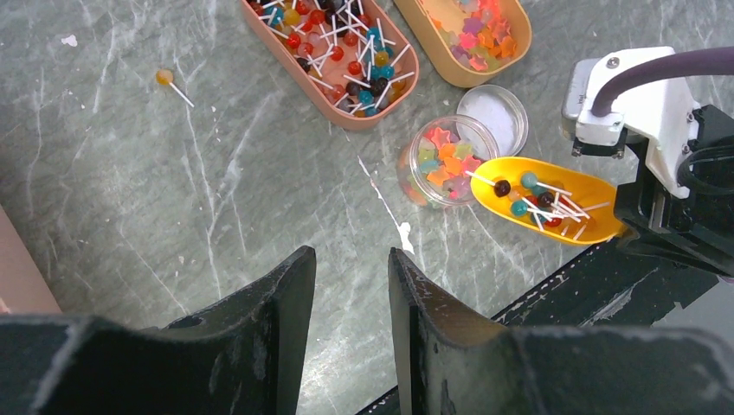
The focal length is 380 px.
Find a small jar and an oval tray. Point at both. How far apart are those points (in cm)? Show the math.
Small jar: at (452, 144), depth ≈ 35.8 cm
Oval tray: at (347, 121), depth ≈ 35.7 cm
Gap across the image ≈ 10.3 cm
Depth gap = 35.8 − 35.7 = 0.1 cm
Total distance = √(gap across the image² + depth gap²) = √(10.3² + 0.1²) = 10.3 cm
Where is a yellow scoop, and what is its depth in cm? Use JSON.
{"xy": [592, 190], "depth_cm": 30.8}
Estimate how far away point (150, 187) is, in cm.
33.8
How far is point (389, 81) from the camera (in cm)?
38.0
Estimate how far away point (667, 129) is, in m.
0.180
